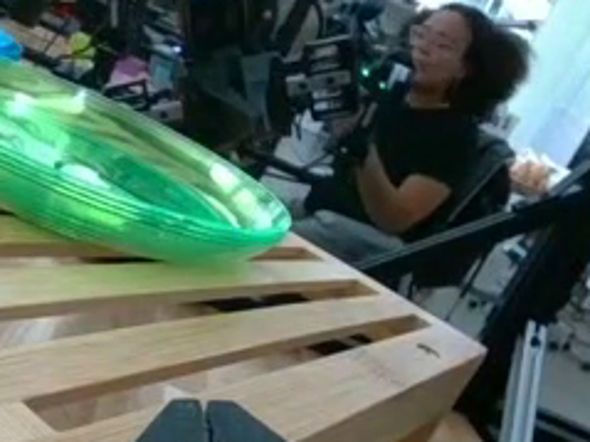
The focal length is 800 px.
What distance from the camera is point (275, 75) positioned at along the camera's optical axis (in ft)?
1.995

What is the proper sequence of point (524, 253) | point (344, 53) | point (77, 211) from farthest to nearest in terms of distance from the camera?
point (524, 253) > point (344, 53) > point (77, 211)

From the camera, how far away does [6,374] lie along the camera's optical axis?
12.8 centimetres

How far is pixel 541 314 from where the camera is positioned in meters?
0.826

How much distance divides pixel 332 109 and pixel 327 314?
16.31 inches

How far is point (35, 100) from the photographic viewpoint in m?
0.307

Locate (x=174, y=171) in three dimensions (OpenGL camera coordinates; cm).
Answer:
(-4.7, 1.9, -30.9)

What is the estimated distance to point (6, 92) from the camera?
0.300 metres

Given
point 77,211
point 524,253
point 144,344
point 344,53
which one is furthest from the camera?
point 524,253

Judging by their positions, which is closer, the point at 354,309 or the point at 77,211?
the point at 77,211

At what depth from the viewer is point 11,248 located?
0.184 meters

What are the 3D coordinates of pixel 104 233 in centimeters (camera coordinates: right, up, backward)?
(-4.9, -0.3, -20.3)

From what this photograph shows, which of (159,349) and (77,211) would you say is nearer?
(159,349)

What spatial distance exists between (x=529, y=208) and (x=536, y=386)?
183 mm

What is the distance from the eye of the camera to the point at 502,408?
85.3 cm

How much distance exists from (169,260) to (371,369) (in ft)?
0.206

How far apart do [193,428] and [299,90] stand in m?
0.547

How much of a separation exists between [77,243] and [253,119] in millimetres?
375

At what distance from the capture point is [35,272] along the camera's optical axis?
173 millimetres

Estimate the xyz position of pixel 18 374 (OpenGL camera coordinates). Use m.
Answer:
(-0.047, -0.026, -0.130)

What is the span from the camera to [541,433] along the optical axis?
0.856 metres

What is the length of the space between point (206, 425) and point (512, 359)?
78.5cm
